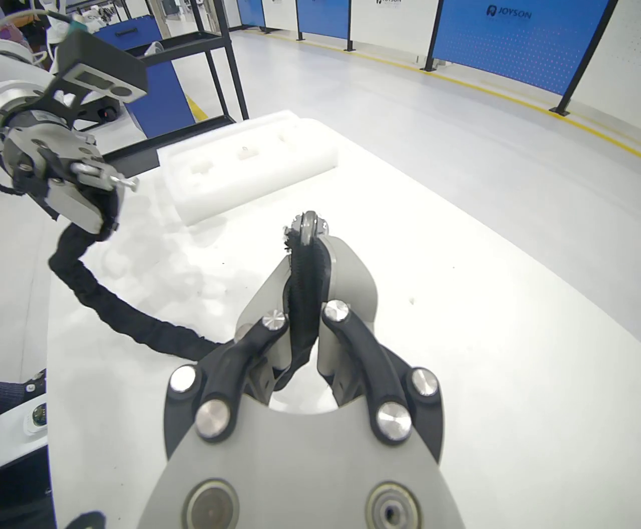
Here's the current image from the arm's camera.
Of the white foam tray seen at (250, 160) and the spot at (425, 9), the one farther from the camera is the spot at (425, 9).
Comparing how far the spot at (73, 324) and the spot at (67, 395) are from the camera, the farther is the spot at (73, 324).
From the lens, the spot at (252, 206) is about 41.0 cm away.
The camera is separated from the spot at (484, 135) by 160.1 cm.
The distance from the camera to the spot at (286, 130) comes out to 49.8 cm.
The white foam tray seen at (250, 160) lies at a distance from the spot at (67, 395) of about 41.8 cm.
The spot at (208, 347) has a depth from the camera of 26.5 cm.
